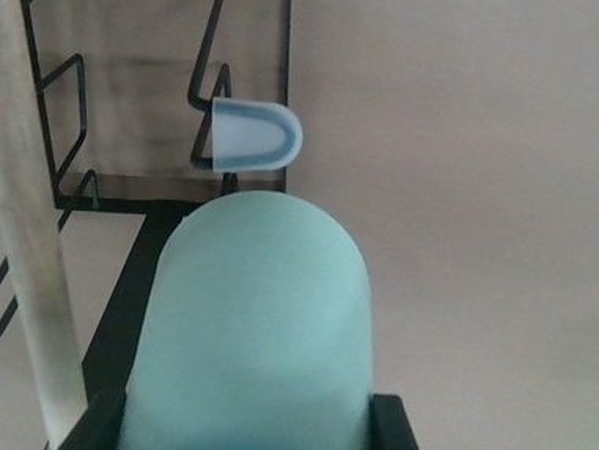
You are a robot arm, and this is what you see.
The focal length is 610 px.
Q: Need the camera-distance difference: pixel (547, 439) minus the mint green cup at (242, 340). Measure in cm.
A: Pixel (547, 439) is 31.3 centimetres farther back.
Q: Of pixel (337, 439) and pixel (384, 44), which is a longer way from the camera?
A: Pixel (384, 44) is more distant.
Q: Roughly how far is pixel (301, 188) from the mint green cup at (242, 340) in the actual scene (cm)?
A: 20.7 centimetres or so.
